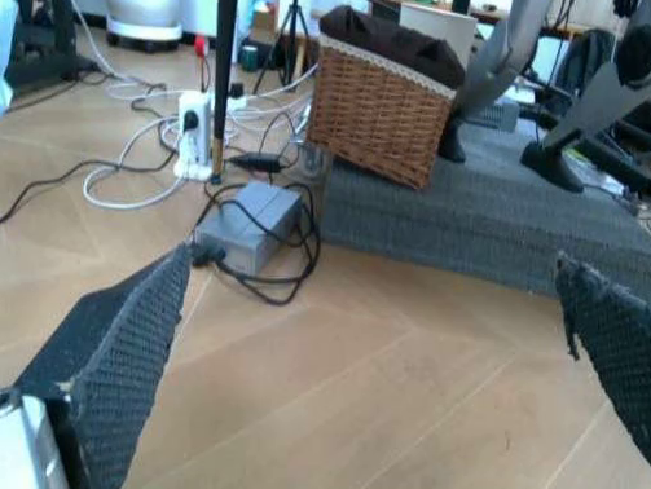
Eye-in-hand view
Q1. From this vantage point, how far off is the dark mat @ x=497, y=225 in centimeters? Reply in plain English.
A1. The estimated depth of the dark mat @ x=497, y=225 from the camera is 88.9 centimeters.

Q2. What distance separates point x=29, y=71 from the camera in centimeters? Reply in plain English.
A2. Along the camera's viewing axis, point x=29, y=71 is 140.2 centimeters out.

Q3. From the camera, how far is the power box @ x=249, y=229 in centimeters? Reply in plain English.
A3. The power box @ x=249, y=229 has a depth from the camera of 83.8 centimeters.

Q4. Please give distance of the dark mat @ x=497, y=225 from the wicker basket @ x=387, y=109. Use centimeters. Reply in plain English.
A4. The real-world distance between the dark mat @ x=497, y=225 and the wicker basket @ x=387, y=109 is approximately 30.1 centimeters.

Q5. Of the wicker basket @ x=387, y=109 and point x=478, y=106, is the latter farther from the camera? Yes or no?
A5. Yes

